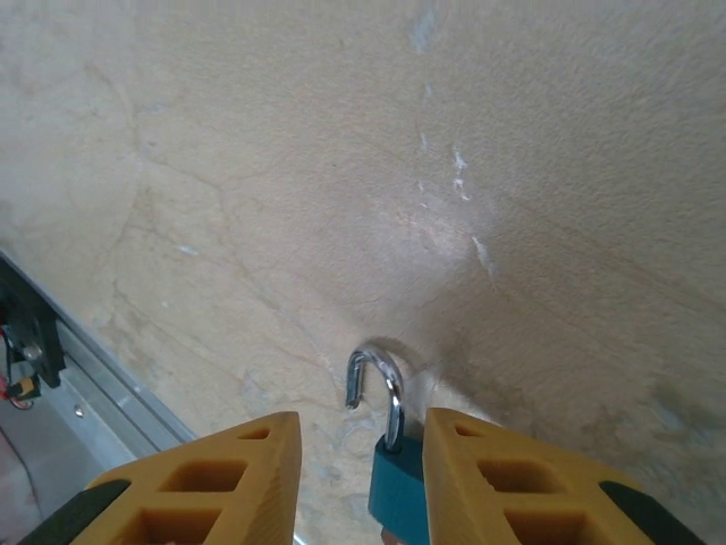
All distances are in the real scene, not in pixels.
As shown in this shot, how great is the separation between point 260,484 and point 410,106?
2.80 inches

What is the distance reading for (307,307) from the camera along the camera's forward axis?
125 mm

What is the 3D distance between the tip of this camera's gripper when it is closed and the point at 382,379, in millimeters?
23

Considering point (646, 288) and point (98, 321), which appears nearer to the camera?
point (646, 288)

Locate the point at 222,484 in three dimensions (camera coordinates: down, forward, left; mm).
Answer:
(36, 74, 23)

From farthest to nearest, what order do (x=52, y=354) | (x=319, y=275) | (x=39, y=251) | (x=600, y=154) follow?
(x=52, y=354) > (x=39, y=251) > (x=319, y=275) > (x=600, y=154)

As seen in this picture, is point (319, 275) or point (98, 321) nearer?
point (319, 275)

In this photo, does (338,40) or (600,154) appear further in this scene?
(338,40)

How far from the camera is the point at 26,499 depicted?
0.596 meters

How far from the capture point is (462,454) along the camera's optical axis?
2.83 inches

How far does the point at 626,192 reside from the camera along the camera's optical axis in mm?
69

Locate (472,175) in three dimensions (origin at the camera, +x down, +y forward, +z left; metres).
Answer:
(-0.018, 0.084, -0.021)

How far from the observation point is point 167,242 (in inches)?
6.43

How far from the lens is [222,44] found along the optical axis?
113mm

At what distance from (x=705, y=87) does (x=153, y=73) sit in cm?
13.8

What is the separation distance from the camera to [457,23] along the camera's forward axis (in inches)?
3.01

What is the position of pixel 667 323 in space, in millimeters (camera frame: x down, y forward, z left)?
(9, 71, -49)

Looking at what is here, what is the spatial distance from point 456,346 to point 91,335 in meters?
0.234

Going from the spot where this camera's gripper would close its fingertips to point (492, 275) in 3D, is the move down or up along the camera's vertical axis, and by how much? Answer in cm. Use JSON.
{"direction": "up", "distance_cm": 3.3}

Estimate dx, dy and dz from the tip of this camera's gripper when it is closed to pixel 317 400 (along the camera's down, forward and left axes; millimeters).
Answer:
(6, 43, 14)

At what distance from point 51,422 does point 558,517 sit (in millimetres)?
469

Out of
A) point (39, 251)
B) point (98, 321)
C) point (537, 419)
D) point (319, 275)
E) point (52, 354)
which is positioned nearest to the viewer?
point (537, 419)

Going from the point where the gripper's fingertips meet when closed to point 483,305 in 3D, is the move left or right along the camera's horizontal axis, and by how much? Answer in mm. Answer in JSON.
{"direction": "right", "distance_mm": 24}

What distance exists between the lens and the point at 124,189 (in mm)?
171

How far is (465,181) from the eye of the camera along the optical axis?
8.5 centimetres
